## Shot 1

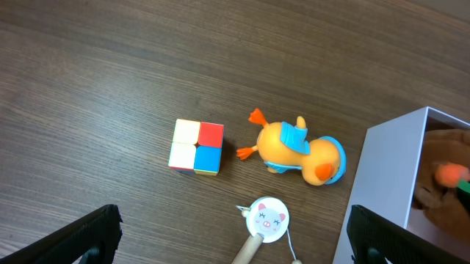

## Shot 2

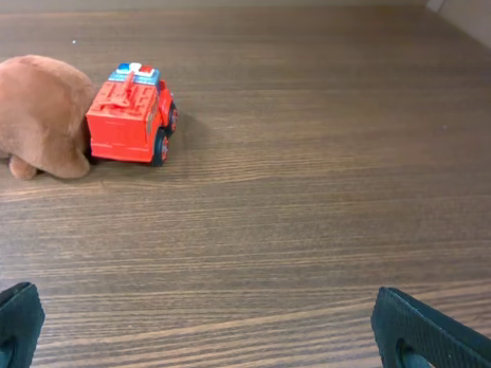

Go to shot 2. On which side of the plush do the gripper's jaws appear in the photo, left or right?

right

